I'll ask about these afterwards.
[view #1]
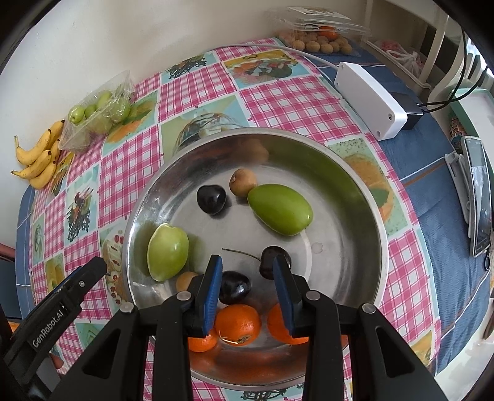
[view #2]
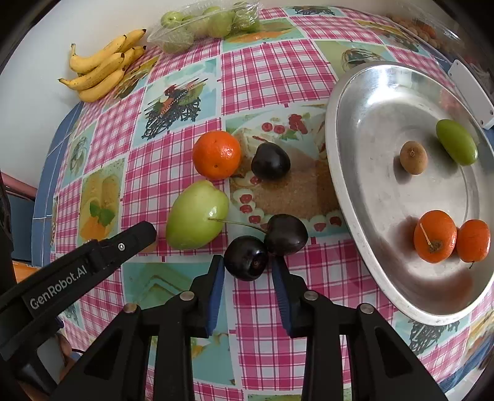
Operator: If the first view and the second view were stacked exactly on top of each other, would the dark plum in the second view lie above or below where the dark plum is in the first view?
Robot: below
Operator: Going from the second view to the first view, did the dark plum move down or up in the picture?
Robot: up
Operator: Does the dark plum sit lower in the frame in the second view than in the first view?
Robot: yes
